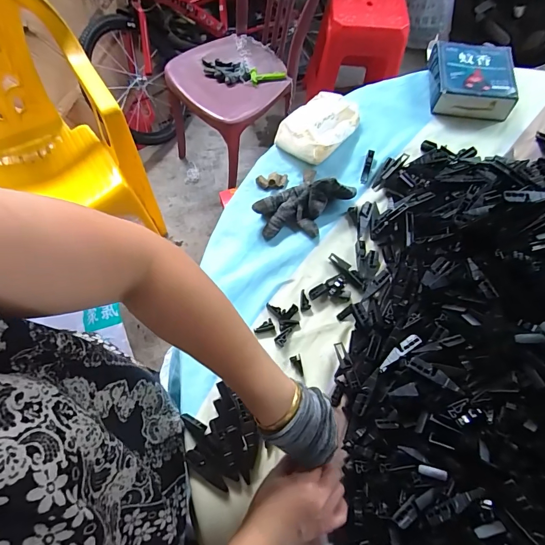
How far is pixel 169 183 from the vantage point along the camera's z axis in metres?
1.726

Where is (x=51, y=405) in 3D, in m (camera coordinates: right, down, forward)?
(-0.135, 0.081, 0.229)

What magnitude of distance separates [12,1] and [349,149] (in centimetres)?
108.3

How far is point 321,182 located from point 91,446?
1.561ft

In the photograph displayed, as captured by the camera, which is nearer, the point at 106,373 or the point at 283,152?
the point at 106,373

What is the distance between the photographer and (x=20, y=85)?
3.907ft

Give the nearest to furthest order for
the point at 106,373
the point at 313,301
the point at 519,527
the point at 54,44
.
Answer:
the point at 106,373
the point at 519,527
the point at 313,301
the point at 54,44

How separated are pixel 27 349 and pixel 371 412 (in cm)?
39.1

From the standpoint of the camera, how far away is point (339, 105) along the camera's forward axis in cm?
68.9

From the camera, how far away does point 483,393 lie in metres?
0.412

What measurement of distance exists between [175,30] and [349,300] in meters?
2.205

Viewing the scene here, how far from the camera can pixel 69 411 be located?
24.0 cm

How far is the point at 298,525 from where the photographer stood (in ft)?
1.263

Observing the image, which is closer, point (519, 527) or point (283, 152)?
point (519, 527)

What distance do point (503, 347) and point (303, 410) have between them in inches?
9.42

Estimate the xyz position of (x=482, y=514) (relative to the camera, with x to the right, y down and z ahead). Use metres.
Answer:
(0.216, 0.249, 0.384)

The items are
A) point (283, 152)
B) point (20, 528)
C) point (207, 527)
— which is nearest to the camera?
point (20, 528)

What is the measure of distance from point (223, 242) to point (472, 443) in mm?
421

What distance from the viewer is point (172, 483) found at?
1.368ft

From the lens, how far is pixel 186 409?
0.494m

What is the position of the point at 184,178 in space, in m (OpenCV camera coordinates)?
(-0.402, -0.430, 1.717)

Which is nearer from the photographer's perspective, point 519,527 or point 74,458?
point 74,458

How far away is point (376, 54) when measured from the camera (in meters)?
1.524
